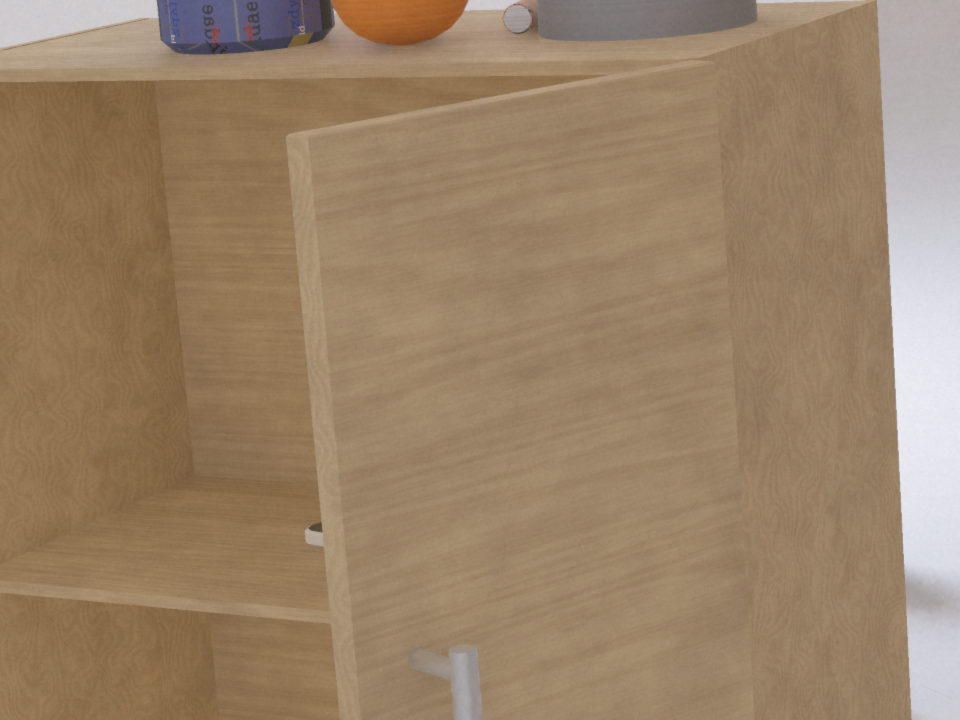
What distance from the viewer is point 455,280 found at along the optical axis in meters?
1.127

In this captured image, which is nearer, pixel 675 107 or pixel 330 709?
pixel 675 107

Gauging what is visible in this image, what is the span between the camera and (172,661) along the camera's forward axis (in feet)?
5.356

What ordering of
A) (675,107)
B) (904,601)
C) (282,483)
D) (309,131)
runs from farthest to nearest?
(282,483) → (904,601) → (675,107) → (309,131)

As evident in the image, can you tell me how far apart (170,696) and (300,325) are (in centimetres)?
22.6

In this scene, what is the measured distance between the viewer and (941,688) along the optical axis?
78.17 inches

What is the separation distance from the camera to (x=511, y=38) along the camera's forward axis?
134.8cm

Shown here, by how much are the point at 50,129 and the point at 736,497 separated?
0.469m

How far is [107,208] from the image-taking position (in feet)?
5.130

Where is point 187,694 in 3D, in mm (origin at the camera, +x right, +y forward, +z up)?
(-166, 1647, -189)

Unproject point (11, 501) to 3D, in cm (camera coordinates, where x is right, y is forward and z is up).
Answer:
(-24.2, 150.0, -7.3)

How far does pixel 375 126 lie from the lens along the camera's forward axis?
3.588 feet

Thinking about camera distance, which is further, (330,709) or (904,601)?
(330,709)

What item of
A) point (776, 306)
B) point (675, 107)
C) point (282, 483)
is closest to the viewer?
point (675, 107)

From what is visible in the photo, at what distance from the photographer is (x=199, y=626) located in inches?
65.14

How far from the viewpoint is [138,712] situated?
160.6 centimetres

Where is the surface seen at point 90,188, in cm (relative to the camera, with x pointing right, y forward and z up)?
(-20.8, 155.0, 9.1)

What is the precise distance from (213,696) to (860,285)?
498mm

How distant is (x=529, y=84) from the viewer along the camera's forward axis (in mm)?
1485

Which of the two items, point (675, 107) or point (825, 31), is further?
point (825, 31)

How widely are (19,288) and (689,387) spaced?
435mm

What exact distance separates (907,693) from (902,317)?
1.742 metres

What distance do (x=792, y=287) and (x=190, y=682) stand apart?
0.506m
